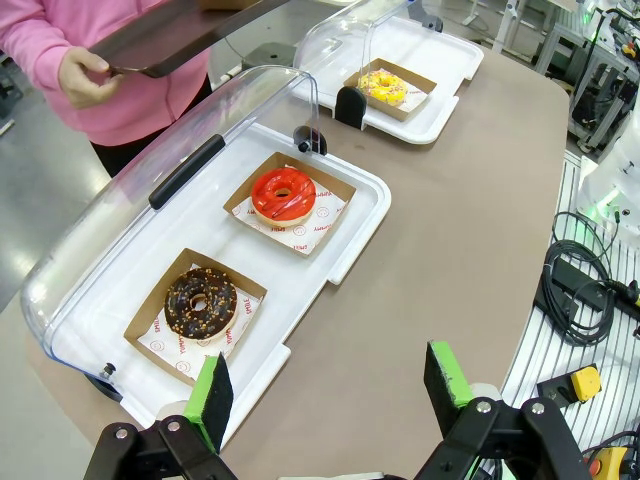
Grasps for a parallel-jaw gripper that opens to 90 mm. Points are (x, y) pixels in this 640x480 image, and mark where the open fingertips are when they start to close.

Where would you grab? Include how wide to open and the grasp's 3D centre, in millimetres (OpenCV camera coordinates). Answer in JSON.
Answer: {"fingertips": [[173, 165], [196, 177]], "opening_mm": 32, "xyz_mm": [-123, -68, 310]}

